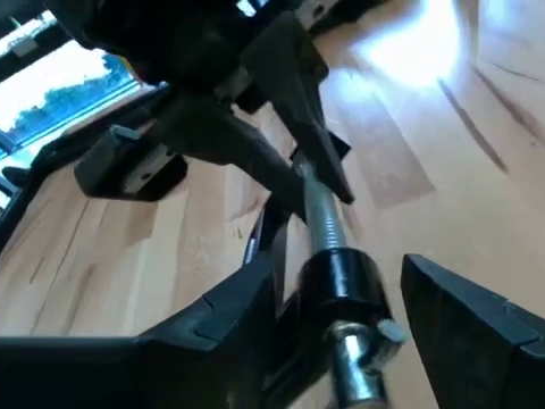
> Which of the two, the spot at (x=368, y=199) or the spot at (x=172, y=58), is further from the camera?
spot at (x=368, y=199)
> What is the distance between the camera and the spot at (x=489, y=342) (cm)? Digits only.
6.0
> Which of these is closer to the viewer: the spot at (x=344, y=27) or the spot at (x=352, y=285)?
spot at (x=352, y=285)
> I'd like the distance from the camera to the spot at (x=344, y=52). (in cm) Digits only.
45.7
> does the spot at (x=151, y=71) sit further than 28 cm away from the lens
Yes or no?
No.
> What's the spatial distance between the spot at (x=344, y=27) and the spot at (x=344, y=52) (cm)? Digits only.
7.2
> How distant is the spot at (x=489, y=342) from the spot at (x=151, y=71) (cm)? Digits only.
16.8
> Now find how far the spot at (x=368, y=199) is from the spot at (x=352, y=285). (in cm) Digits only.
20.4
